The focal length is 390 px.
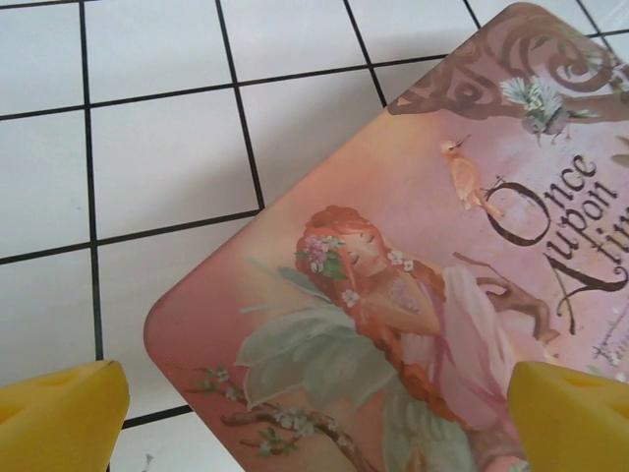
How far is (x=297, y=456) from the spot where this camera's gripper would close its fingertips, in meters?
0.04

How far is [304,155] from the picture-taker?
10.02 inches

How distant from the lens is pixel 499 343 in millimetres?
133

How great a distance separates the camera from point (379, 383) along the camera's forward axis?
12.5 cm

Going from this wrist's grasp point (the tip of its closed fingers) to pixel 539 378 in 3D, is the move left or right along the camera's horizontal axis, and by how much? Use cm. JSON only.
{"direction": "right", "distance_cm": 4.7}

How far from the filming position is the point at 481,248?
0.476 feet

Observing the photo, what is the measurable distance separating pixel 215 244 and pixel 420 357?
0.462ft

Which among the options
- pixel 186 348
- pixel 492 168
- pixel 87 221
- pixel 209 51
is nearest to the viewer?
pixel 186 348

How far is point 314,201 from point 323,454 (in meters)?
0.09

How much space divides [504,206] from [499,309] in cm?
4.2

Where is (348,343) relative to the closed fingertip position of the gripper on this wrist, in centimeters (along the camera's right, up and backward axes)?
(1.0, -0.1, -3.5)

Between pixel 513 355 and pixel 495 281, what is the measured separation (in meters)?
0.03

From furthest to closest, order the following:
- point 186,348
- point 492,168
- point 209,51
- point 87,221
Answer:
point 209,51 → point 87,221 → point 492,168 → point 186,348

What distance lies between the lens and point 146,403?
195 millimetres

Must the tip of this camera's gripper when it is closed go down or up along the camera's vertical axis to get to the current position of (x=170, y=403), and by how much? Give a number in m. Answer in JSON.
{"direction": "down", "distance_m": 0.050}

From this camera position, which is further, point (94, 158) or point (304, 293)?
point (94, 158)

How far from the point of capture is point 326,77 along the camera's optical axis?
0.917ft

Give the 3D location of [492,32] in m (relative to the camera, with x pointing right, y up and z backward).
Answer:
(0.088, 0.100, -0.187)

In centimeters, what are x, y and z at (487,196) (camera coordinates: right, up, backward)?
(6.9, 1.7, -15.3)

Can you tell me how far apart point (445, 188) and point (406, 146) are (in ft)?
0.08

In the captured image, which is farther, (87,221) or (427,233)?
(87,221)

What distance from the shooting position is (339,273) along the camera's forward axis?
0.14m

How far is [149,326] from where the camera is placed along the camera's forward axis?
0.13m

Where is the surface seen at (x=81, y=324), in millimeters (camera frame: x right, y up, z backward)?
(-124, -46, -207)

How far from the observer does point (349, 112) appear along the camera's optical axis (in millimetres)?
270

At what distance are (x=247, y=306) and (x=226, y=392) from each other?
0.03 metres
